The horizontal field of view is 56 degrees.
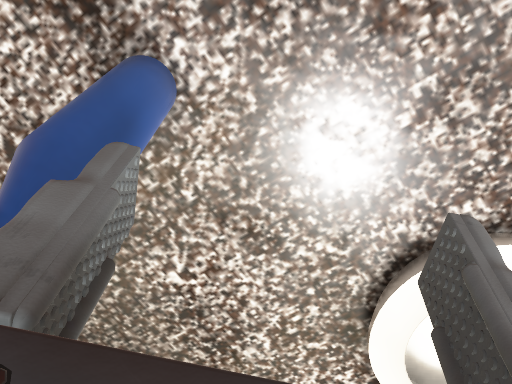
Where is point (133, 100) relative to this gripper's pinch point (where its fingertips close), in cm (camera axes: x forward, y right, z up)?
(19.2, -9.7, 7.3)

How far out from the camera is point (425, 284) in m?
0.151

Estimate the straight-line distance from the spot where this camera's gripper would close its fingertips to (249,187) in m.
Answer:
0.334

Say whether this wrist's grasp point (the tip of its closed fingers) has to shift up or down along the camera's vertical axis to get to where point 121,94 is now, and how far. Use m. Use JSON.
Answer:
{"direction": "up", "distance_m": 0.077}

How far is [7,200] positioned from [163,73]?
218 millimetres

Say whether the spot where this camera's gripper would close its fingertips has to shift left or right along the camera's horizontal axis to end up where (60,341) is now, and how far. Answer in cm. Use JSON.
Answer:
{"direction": "left", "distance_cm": 3.5}

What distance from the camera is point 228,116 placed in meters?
0.452

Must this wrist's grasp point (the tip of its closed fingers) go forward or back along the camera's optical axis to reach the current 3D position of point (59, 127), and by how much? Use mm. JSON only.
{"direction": "forward", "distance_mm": 121}

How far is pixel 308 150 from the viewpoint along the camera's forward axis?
0.463 m

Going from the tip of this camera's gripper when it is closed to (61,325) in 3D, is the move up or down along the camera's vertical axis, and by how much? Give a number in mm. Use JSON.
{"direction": "down", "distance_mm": 21}

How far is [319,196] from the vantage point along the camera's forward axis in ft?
1.596

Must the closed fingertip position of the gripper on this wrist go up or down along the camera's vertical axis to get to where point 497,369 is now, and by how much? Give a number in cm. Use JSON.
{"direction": "down", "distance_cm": 3.1}

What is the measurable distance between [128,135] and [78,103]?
0.123 feet

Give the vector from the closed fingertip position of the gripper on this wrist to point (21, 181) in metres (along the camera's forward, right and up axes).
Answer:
(0.089, -0.127, 0.013)

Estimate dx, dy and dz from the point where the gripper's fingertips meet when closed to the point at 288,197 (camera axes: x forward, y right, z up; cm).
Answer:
(33.6, 2.4, 0.2)

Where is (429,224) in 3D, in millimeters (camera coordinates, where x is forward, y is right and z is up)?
(494, 178, -33)

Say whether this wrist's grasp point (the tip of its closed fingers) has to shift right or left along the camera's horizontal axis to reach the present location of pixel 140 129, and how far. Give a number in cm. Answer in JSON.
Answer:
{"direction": "left", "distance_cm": 9.0}

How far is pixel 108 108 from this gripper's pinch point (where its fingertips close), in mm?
203

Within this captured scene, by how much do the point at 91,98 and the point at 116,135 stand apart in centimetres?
4.0

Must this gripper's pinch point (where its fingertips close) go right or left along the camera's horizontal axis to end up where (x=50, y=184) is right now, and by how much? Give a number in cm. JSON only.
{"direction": "left", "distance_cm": 5.9}
